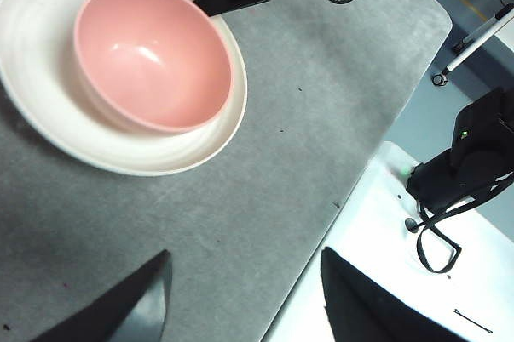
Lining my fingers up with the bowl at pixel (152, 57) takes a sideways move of 3.8 in left.
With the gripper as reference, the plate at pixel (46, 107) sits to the left.
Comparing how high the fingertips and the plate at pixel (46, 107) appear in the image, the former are lower.
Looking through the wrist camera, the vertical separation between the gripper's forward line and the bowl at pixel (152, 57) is 1.5 in up.
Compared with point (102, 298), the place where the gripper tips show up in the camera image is higher.
